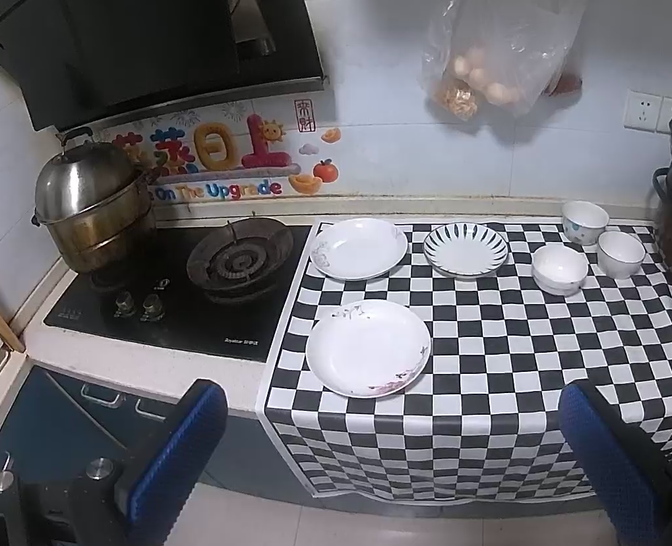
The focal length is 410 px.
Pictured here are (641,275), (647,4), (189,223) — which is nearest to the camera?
(647,4)

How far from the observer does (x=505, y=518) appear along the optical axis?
104.5 cm

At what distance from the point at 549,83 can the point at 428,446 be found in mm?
705

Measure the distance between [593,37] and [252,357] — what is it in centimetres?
92.7

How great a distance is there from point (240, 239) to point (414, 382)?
540mm

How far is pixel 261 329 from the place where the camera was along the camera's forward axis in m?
0.776

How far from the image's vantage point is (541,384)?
0.597 meters

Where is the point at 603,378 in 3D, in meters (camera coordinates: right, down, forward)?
(0.450, 0.187, 0.572)

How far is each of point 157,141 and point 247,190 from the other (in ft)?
0.955

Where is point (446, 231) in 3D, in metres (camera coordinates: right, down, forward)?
(0.256, -0.095, 0.919)

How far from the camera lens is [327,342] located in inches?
28.85

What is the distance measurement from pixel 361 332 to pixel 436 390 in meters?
0.181

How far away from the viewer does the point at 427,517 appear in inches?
43.20

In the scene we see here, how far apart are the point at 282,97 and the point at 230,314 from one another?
0.484m

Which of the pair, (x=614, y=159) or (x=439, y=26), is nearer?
(x=439, y=26)

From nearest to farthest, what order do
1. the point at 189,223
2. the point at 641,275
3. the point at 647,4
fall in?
the point at 647,4 → the point at 641,275 → the point at 189,223

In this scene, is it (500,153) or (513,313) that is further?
(500,153)

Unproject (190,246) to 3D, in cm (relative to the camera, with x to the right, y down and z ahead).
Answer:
(-38.3, -6.7, 102.2)

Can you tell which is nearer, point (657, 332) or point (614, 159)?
point (657, 332)

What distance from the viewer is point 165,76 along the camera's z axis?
2.154ft

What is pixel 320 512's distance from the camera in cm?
117.5

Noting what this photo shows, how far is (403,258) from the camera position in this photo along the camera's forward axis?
0.874m

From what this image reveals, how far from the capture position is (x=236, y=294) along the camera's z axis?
2.752 ft
